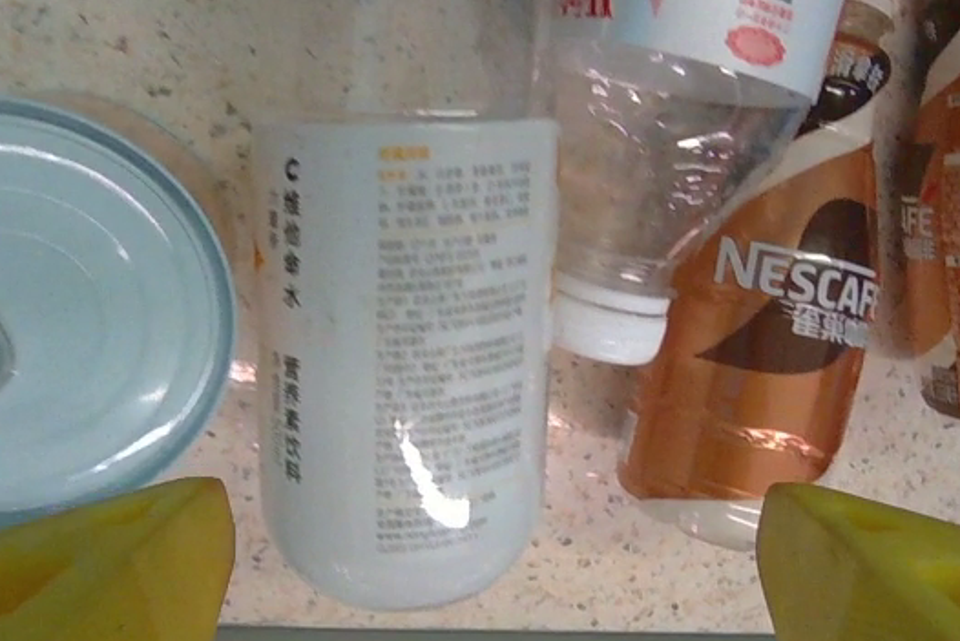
1. What horizontal direction, left or right, takes the white-capped bottle near (685, 61) to the tin near (46, 307) in this picture?
Left
2. If the goal is clearance from the white label near (402, 351), is the correct sideways move for the gripper right or left?
Right
3. In image coordinates, must the tin near (46, 307) move up or down to reach the white-capped bottle near (685, 61)?
Up
4. In this photo, which way must the white label near (402, 351) travel vertically to reach the white-capped bottle near (685, 61): up or down?
Up
